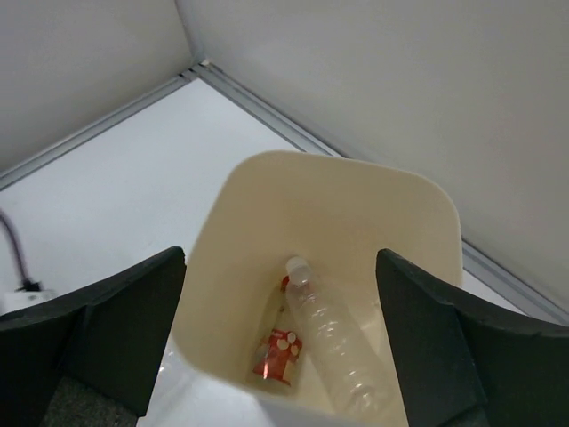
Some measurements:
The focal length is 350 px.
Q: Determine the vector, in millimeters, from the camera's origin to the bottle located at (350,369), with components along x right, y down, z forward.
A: (64, 174, 380)
